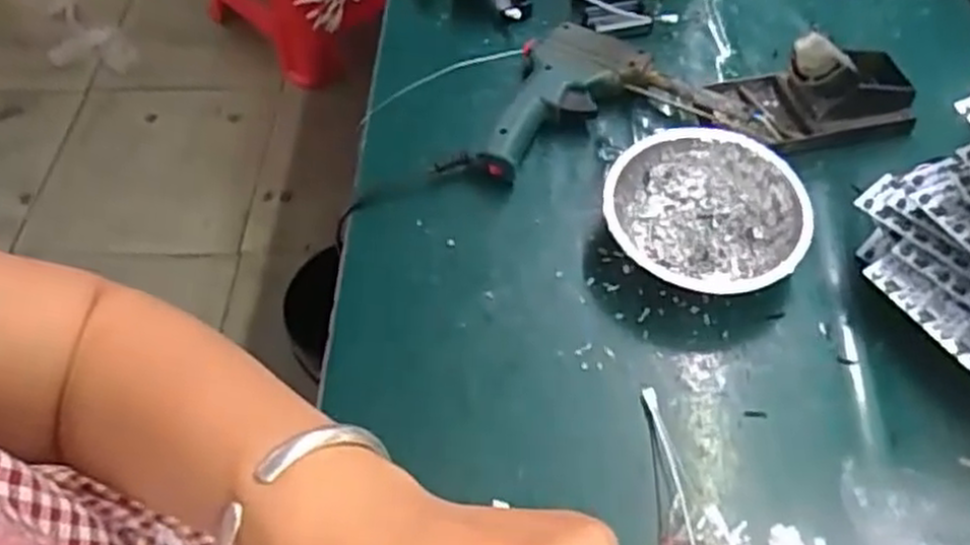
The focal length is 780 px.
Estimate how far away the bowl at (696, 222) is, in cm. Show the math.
Opposite edges: (602, 212), (813, 212)
Actual span ≈ 13.9 cm
Apparent span = 813 - 602 = 211 px
Depth = focal length · actual span / apparent span = 780 · 13.9 / 211 = 51.4 cm
